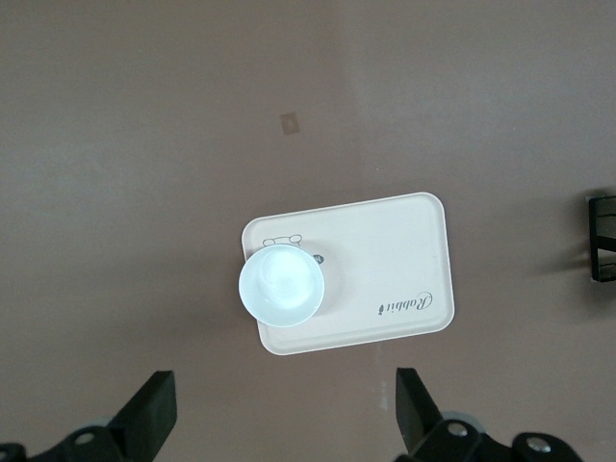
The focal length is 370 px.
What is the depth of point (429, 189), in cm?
55.8
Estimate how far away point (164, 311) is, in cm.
58.2
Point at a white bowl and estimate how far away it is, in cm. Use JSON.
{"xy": [281, 278], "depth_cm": 56.0}
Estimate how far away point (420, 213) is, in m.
0.561
